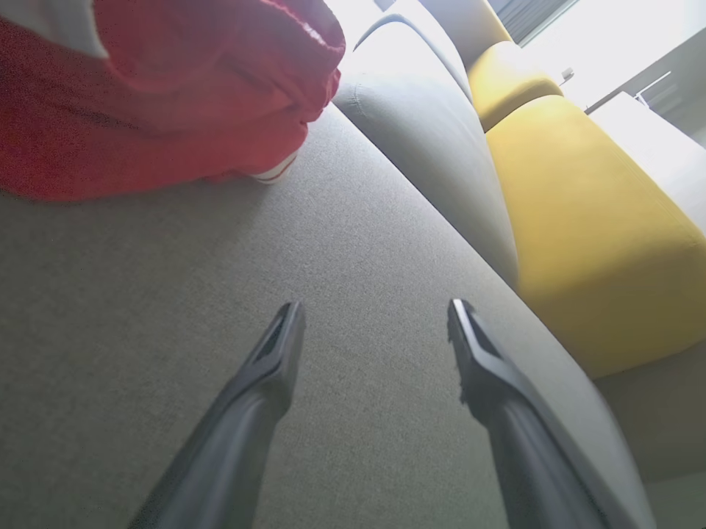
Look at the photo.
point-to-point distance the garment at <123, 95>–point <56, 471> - 144mm
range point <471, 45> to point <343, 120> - 2637mm
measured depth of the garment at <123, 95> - 146mm
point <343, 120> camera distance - 419mm
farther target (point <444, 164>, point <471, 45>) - Point <471, 45>
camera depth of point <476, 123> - 1311mm
